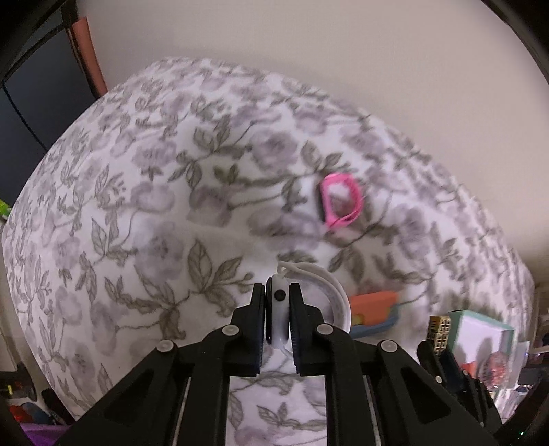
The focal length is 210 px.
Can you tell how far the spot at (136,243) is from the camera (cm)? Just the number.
19.8
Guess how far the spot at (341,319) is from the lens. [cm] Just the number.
12.6
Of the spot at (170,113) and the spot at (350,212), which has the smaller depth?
spot at (350,212)
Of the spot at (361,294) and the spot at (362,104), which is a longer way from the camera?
spot at (362,104)
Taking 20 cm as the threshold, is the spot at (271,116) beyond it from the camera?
yes
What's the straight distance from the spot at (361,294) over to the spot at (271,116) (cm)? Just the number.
27.1
